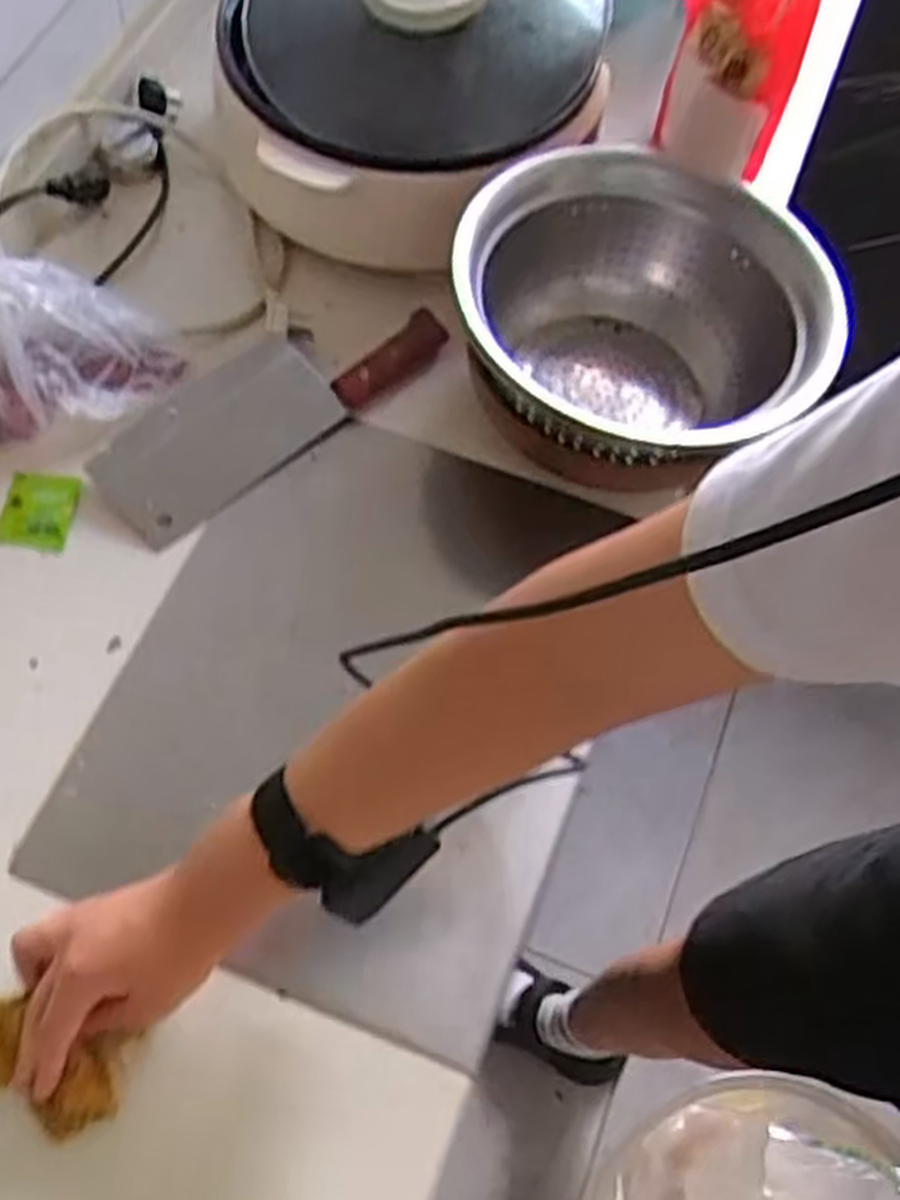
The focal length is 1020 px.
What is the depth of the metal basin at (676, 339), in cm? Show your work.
Edge pixels: (458, 317), (851, 319)
Actual span: about 26.2 cm
Span in the image = sqrt((851 - 458)^2 + (319 - 317)^2) = 393 px
Distance = focal length * actual span / span in the image = 1020 * 26.2 / 393 = 68.0 cm
